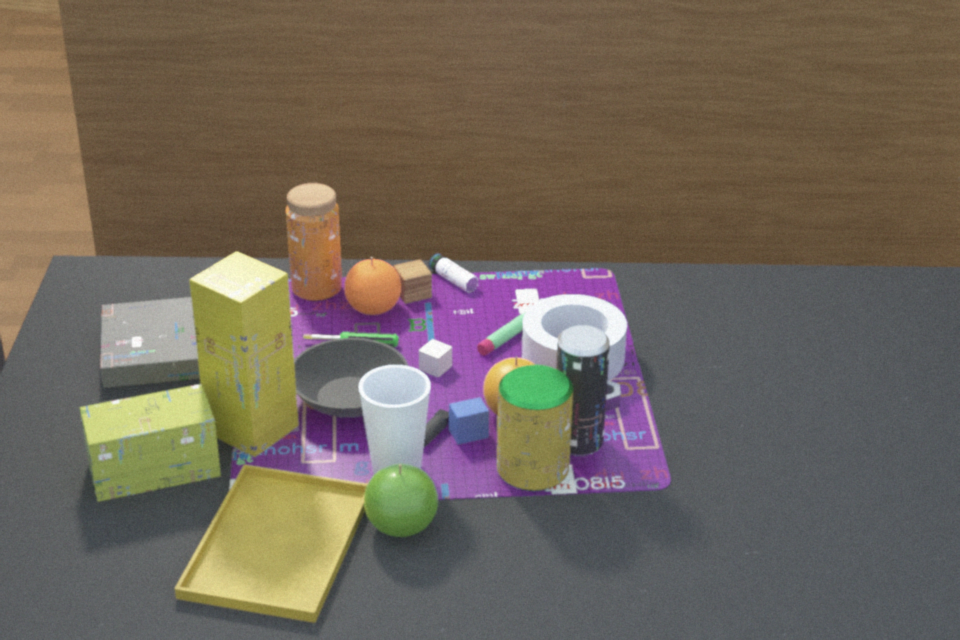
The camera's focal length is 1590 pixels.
Is the can at pixel <534, 427> nearer the camera than the battery at pixel <453, 272> is?
Answer: Yep
Work out whether the spot at pixel <406, 44> or the spot at pixel <274, 337> is the more distant one.
Answer: The spot at pixel <406, 44>
If I'm looking through this camera, how far away is the block at pixel <435, 358>?
Answer: Around 1.76 m
Relative to the camera, is the spot at pixel <644, 17> nearer than the spot at pixel <310, 368>?
Answer: Nope
depth from camera for the spot at pixel <260, 434>
Answer: Around 1.64 m
